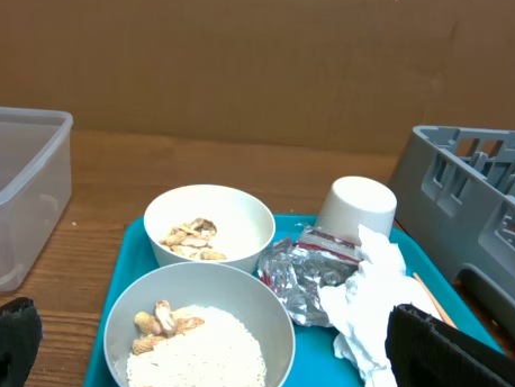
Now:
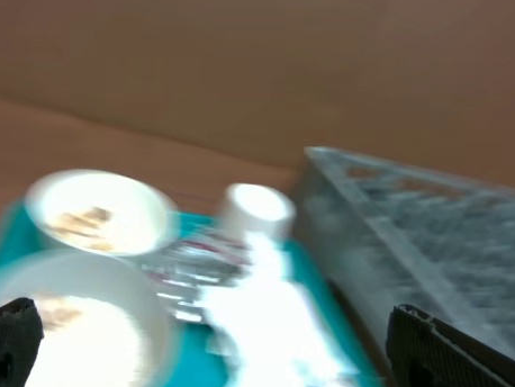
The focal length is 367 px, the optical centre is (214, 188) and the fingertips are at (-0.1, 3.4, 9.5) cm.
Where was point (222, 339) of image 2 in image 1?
[350, 342]
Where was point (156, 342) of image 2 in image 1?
[276, 346]
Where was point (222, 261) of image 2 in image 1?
[335, 260]
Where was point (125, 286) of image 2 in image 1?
[242, 292]
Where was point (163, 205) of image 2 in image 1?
[268, 209]
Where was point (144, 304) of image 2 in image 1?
[262, 309]
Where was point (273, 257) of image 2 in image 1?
[385, 250]
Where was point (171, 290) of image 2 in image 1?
[289, 294]
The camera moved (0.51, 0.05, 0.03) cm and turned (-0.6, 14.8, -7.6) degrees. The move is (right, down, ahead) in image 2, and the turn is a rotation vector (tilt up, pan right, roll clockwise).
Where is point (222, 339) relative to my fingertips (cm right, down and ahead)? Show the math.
Match in image 1: (350, 342)
Lens distortion: small
Corrected for the turn = (350, 342) rotated by (0.6, -14.8, 7.6) degrees = (230, 339)
Disparity in x = 230 - 222 = 8 px, too small to triangulate
Estimated depth ≈ 28.5 cm
Right of the camera = (x - centre x) * depth / focal length = (222 - 214) * 28.5 / 367 = 0.6 cm
Down from the camera = (y - centre y) * depth / focal length = (339 - 188) * 28.5 / 367 = 11.7 cm
Offset = (right, down, depth) - fingertips = (0.6, 11.7, 28.5) - (-0.1, 3.4, 9.5) = (0.7, 8.3, 19.0) cm
Would the fingertips close on that exact spot? no
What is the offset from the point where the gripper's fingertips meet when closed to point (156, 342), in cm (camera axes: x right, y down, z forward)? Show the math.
Match in image 1: (276, 346)
Lens distortion: small
Corrected for the turn = (276, 346) rotated by (0.6, -14.8, 7.6) degrees = (160, 342)
Disparity in x = 160 - 156 = 4 px, too small to triangulate
Estimated depth ≈ 25.0 cm
Right of the camera = (x - centre x) * depth / focal length = (156 - 214) * 25.0 / 367 = -4.0 cm
Down from the camera = (y - centre y) * depth / focal length = (342 - 188) * 25.0 / 367 = 10.5 cm
Offset = (right, down, depth) - fingertips = (-4.0, 10.5, 25.0) - (-0.1, 3.4, 9.5) = (-3.9, 7.1, 15.5) cm
Would the fingertips close on that exact spot? no
